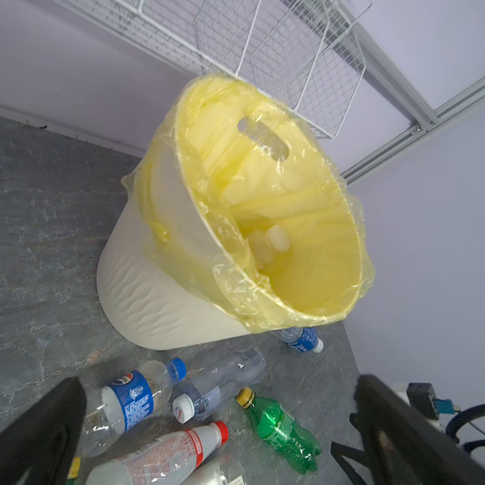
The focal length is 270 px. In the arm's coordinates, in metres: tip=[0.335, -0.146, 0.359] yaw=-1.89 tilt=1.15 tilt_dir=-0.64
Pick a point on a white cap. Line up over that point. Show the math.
White cap: at (183, 408)
Going straight down, the gripper lands at: (45, 423)
Gap right in the picture ≈ 0.164 m
Gap up in the picture ≈ 0.017 m
Picture right, in the arm's axes = (cos(yaw), sin(yaw)) = (cos(-1.89), sin(-1.89)) = (-0.314, -0.949)
Picture up, in the arm's axes = (-sin(yaw), cos(yaw)) = (0.949, -0.314)
Move = gap right × picture right + gap up × picture up = 0.164 × (-0.314, -0.949) + 0.017 × (0.949, -0.314) = (-0.035, -0.161) m
Goal = tip + move = (0.335, -0.146) + (-0.035, -0.161) = (0.300, -0.307) m
Length of the move = √((-0.035)² + (-0.161)²) = 0.165 m
Lined up before the move (within 0.02 m)? 0.165 ≥ 0.02, so no
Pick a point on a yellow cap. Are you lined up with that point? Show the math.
Yellow cap: at (245, 396)
Going straight down, the gripper lands at: (45, 423)
Gap right in the picture ≈ 0.295 m
Gap up in the picture ≈ 0.038 m
Picture right, in the arm's axes = (cos(yaw), sin(yaw)) = (cos(-1.89), sin(-1.89)) = (-0.314, -0.949)
Picture up, in the arm's axes = (-sin(yaw), cos(yaw)) = (0.949, -0.314)
Move = gap right × picture right + gap up × picture up = 0.295 × (-0.314, -0.949) + 0.038 × (0.949, -0.314) = (-0.057, -0.292) m
Goal = tip + move = (0.335, -0.146) + (-0.057, -0.292) = (0.278, -0.438) m
Length of the move = √((-0.057)² + (-0.292)²) = 0.298 m
Lined up (within 0.02 m)? 0.298 ≥ 0.02, so no
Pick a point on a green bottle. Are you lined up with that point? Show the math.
Green bottle: at (275, 427)
Going straight down, the gripper lands at: (45, 423)
Gap right in the picture ≈ 0.335 m
Gap up in the picture ≈ -0.004 m
Picture right, in the arm's axes = (cos(yaw), sin(yaw)) = (cos(-1.89), sin(-1.89)) = (-0.314, -0.949)
Picture up, in the arm's axes = (-sin(yaw), cos(yaw)) = (0.949, -0.314)
Move = gap right × picture right + gap up × picture up = 0.335 × (-0.314, -0.949) + (-0.004) × (0.949, -0.314) = (-0.109, -0.317) m
Goal = tip + move = (0.335, -0.146) + (-0.109, -0.317) = (0.226, -0.463) m
Length of the move = √((-0.109)² + (-0.317)²) = 0.335 m
Lined up (within 0.02 m)? 0.335 ≥ 0.02, so no
